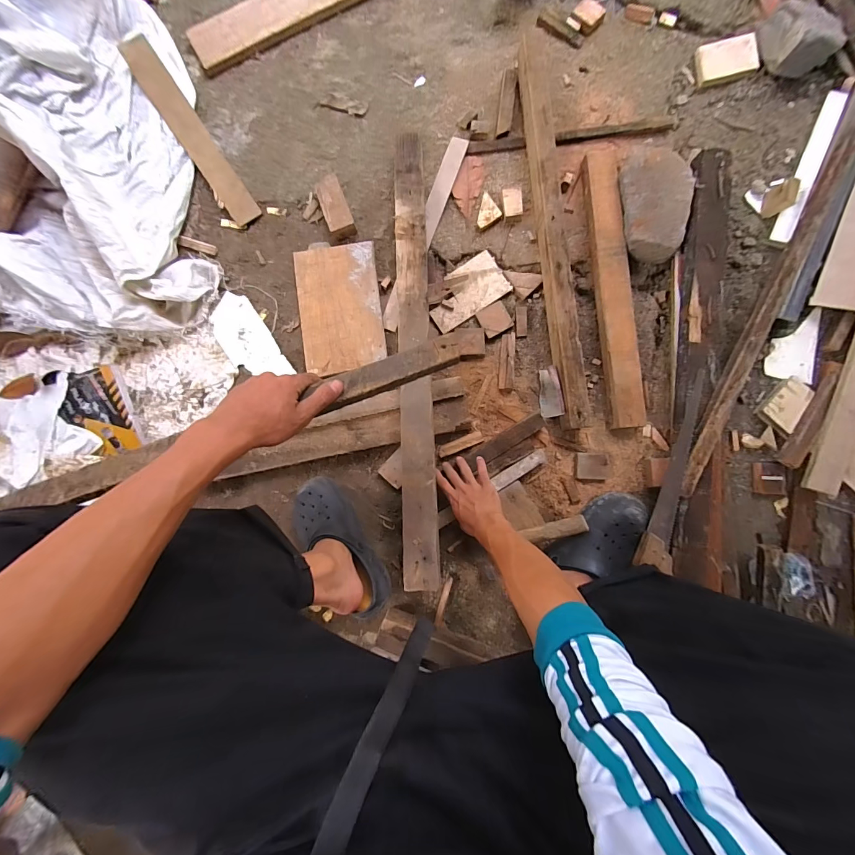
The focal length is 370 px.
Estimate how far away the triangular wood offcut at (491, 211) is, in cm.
77.8
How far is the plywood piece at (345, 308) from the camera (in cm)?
78.3
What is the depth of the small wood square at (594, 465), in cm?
73.0
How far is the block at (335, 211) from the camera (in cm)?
77.6
